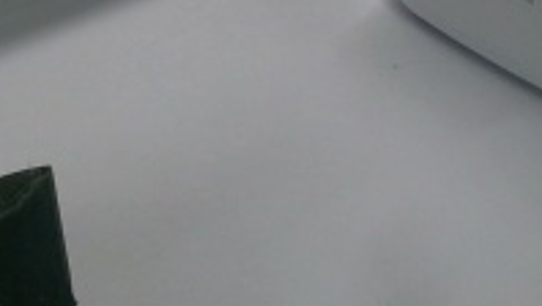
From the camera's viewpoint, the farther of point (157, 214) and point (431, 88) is point (431, 88).
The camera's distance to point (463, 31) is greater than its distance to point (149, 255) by 2.6 inches.
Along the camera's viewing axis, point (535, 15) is 7.8 inches out.
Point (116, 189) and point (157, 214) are 0.6 inches apart.
